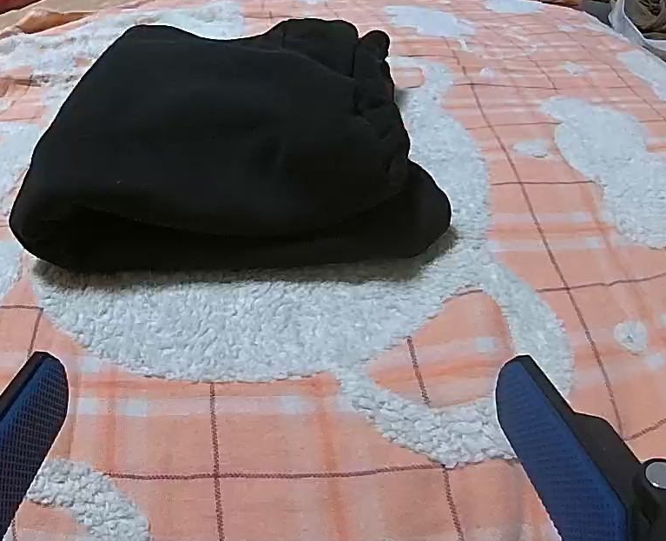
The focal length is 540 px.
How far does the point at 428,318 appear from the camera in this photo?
0.219m

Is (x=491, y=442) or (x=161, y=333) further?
(x=161, y=333)

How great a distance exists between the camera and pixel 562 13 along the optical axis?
0.593 metres

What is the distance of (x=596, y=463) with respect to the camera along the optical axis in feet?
0.247

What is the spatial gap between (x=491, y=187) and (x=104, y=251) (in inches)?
7.87

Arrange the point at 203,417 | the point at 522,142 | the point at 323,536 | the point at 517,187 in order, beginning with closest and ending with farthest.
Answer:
the point at 323,536 → the point at 203,417 → the point at 517,187 → the point at 522,142

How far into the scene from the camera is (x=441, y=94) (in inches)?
14.97

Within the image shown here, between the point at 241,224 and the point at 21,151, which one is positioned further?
the point at 21,151

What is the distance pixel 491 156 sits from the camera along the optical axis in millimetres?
301

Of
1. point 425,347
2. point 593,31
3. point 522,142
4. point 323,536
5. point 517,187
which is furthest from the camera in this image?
point 593,31

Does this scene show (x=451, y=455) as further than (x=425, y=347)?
No

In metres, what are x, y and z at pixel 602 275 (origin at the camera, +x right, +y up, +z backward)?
(0.129, -0.005, -0.232)

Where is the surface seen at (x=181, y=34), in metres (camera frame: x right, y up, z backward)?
(-0.114, 0.178, -0.363)

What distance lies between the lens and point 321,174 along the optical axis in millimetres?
221

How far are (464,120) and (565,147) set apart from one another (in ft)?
0.239

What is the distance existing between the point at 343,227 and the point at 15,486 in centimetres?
17.2

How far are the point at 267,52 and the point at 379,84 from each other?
0.070m

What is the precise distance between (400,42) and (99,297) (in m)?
0.381

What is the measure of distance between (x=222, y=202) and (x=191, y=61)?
123mm

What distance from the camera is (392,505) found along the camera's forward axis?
0.167 metres

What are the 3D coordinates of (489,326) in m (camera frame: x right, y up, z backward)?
(0.064, -0.024, -0.213)

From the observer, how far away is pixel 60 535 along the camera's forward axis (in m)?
0.151

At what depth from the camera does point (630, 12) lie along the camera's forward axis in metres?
1.201
